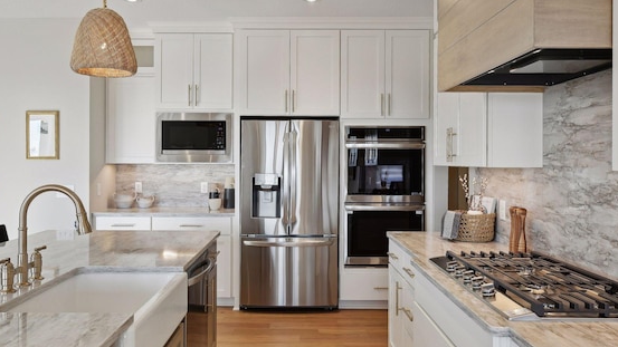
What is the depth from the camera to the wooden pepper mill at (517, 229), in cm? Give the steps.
Edges: (517, 206), (517, 253)
Real size across the line of sight ~ 24.2 cm
Size in pixels = 253 - 206 = 47 px
Focal length ~ 470 px
Distance from the camera = focal length * real size / size in pixels = 470 * 24.2 / 47 = 242.0 cm
